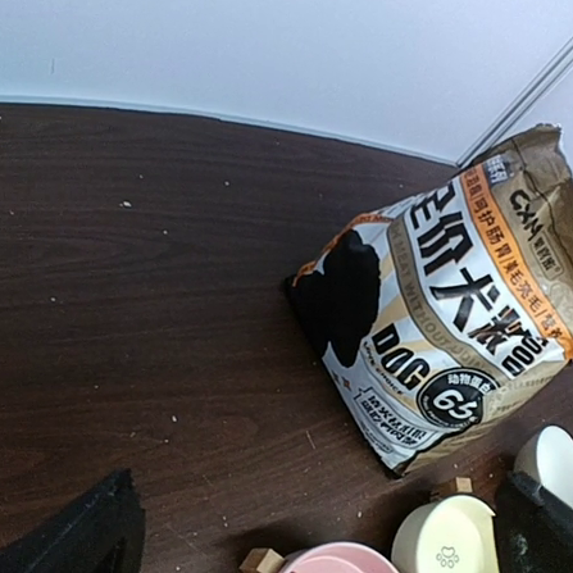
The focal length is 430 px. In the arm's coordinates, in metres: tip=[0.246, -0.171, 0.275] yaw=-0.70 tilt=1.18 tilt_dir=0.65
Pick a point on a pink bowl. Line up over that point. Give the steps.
Pink bowl: pixel (331, 556)
Spot straight below the gripper: (154, 545)
Offset right in the image ≈ 0.136 m
Offset up in the image ≈ 0.003 m
Image right, in the arm's axes = (cos(yaw), sin(yaw)) = (cos(-0.70), sin(-0.70)) = (0.765, -0.644)
Image up, in the arm's axes = (-sin(yaw), cos(yaw)) = (0.644, 0.765)
Move = offset right * image right + offset up * image up = 0.136 * (0.765, -0.644) + 0.003 * (0.644, 0.765) = (0.106, -0.085) m
Goal = tip + move = (0.246, -0.171) + (0.106, -0.085) = (0.352, -0.256) m
Distance to move = sqrt(0.106^2 + (-0.085)^2) = 0.136 m
Already lined up (within 0.02 m)? 0.136 >= 0.02, so no
